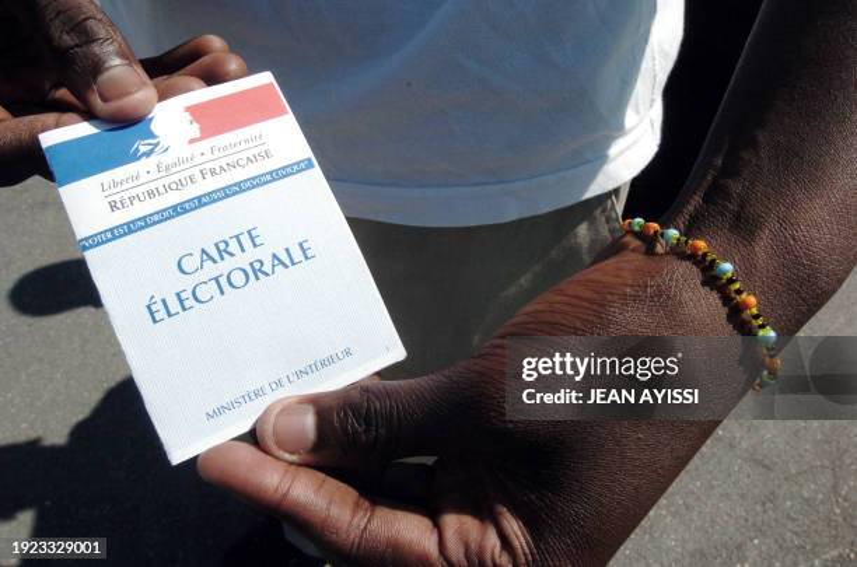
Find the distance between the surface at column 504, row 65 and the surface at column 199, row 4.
~4.1 inches

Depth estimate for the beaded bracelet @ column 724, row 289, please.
~13.1 inches

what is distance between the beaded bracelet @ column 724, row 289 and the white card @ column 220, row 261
~6.0 inches

